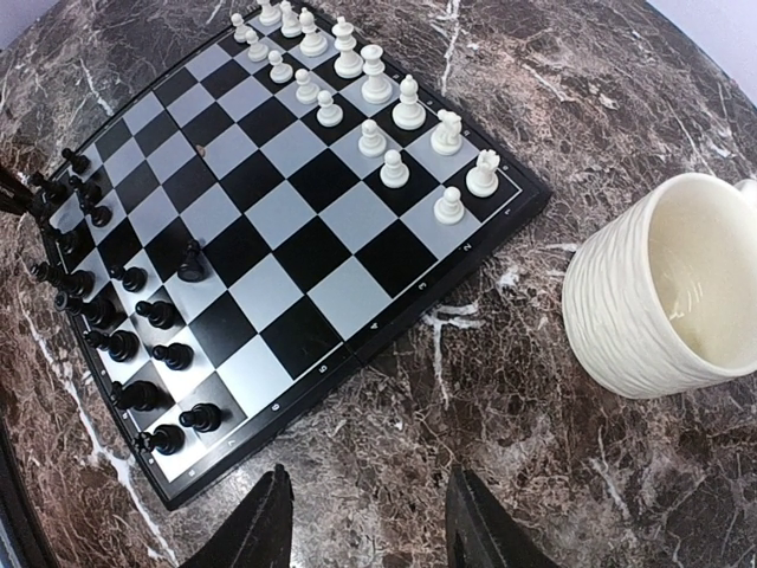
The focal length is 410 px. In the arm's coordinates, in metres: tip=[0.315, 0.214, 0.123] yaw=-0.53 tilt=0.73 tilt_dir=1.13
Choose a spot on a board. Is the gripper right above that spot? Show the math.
Board: pixel (327, 260)
Going straight down, the gripper lands at: (387, 444)
Gap right in the image ~ -0.030 m
Gap up in the image ~ 0.095 m
Image right, in the arm's axes = (cos(yaw), sin(yaw)) = (cos(-0.53), sin(-0.53)) = (0.863, -0.506)
Image up, in the arm's axes = (-sin(yaw), cos(yaw)) = (0.506, 0.863)
Move = gap right * image right + gap up * image up = -0.030 * (0.863, -0.506) + 0.095 * (0.506, 0.863) = (0.022, 0.097) m
Target = tip + move = (0.315, 0.214) + (0.022, 0.097) = (0.337, 0.311) m
Length of the move = sqrt(0.022**2 + 0.097**2) = 0.099 m
Lined up (within 0.02 m)? 0.099 >= 0.02, so no
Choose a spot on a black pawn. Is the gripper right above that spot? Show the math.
Black pawn: pixel (178, 355)
Going straight down, the gripper lands at: (387, 444)
Gap right in the image ~ -0.112 m
Gap up in the image ~ 0.043 m
Image right, in the arm's axes = (cos(yaw), sin(yaw)) = (cos(-0.53), sin(-0.53)) = (0.863, -0.506)
Image up, in the arm's axes = (-sin(yaw), cos(yaw)) = (0.506, 0.863)
Move = gap right * image right + gap up * image up = -0.112 * (0.863, -0.506) + 0.043 * (0.506, 0.863) = (-0.075, 0.094) m
Target = tip + move = (0.315, 0.214) + (-0.075, 0.094) = (0.240, 0.308) m
Length of the move = sqrt((-0.075)**2 + 0.094**2) = 0.120 m
Lined up (within 0.02 m)? 0.120 >= 0.02, so no
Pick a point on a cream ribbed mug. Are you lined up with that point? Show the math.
Cream ribbed mug: pixel (642, 322)
Going straight down, the gripper lands at: (387, 444)
Gap right in the image ~ 0.104 m
Gap up in the image ~ 0.046 m
Image right, in the arm's axes = (cos(yaw), sin(yaw)) = (cos(-0.53), sin(-0.53)) = (0.863, -0.506)
Image up, in the arm's axes = (-sin(yaw), cos(yaw)) = (0.506, 0.863)
Move = gap right * image right + gap up * image up = 0.104 * (0.863, -0.506) + 0.046 * (0.506, 0.863) = (0.113, -0.013) m
Target = tip + move = (0.315, 0.214) + (0.113, -0.013) = (0.428, 0.201) m
Length of the move = sqrt(0.113**2 + (-0.013)**2) = 0.114 m
Lined up (within 0.02 m)? 0.114 >= 0.02, so no
